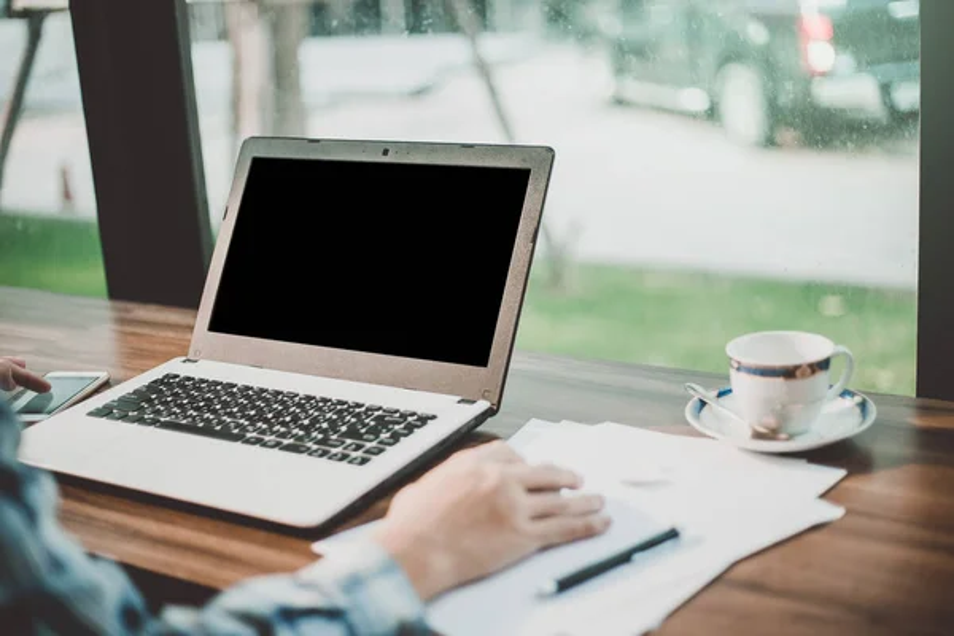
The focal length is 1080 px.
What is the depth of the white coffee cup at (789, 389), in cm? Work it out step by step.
Opposite edges: (729, 368), (853, 368)
Physical size across the line of sight ≈ 11.6 cm
Size in pixels = 853 - 729 = 124 px
Distance from the camera = focal length × physical size / size in pixels = 1080 × 11.6 / 124 = 101.0 cm
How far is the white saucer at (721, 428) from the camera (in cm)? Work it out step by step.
Opposite edges: (683, 415), (874, 420)
Physical size across the line of sight ≈ 18.7 cm
Size in pixels = √((874 - 683)² + (420 - 415)²) = 191 px
Distance from the camera = focal length × physical size / size in pixels = 1080 × 18.7 / 191 = 105.7 cm
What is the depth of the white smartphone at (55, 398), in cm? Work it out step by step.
Opposite edges: (12, 408), (108, 373)
Physical size across the line of sight ≈ 12.0 cm
Size in pixels = √((108 - 12)² + (408 - 373)²) = 102 px
Distance from the camera = focal length × physical size / size in pixels = 1080 × 12.0 / 102 = 127.1 cm
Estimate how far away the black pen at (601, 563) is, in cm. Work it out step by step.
Opposite edges: (540, 593), (679, 531)
Physical size across the line of sight ≈ 11.5 cm
Size in pixels = √((679 - 540)² + (593 - 531)²) = 152 px
Distance from the camera = focal length × physical size / size in pixels = 1080 × 11.5 / 152 = 81.7 cm
